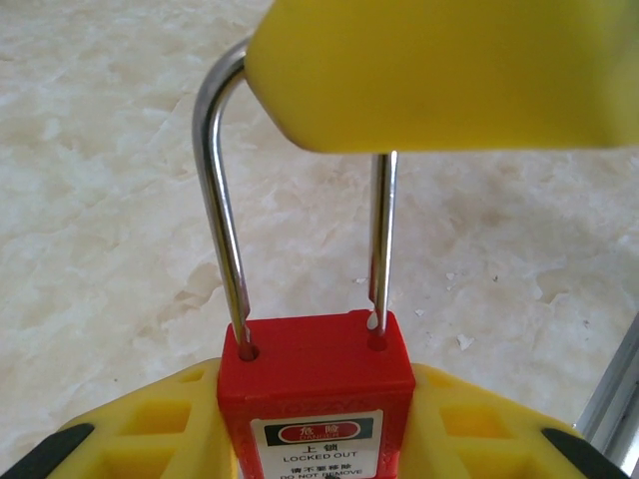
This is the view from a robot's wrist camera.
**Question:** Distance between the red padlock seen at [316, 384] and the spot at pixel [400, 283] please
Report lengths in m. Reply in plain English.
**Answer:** Just about 0.27 meters.

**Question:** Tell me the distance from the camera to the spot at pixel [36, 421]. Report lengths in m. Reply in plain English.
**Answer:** Roughly 0.25 meters from the viewpoint.

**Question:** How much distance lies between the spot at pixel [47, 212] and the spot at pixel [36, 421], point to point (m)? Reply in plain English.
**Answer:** About 0.16 meters, straight-line.

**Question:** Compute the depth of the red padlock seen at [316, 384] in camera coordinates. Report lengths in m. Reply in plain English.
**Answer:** About 0.08 meters from the camera.

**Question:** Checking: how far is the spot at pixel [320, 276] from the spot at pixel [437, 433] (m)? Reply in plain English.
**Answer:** ~0.26 meters

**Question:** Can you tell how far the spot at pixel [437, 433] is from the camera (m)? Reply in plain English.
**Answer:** Looks like 0.06 meters.

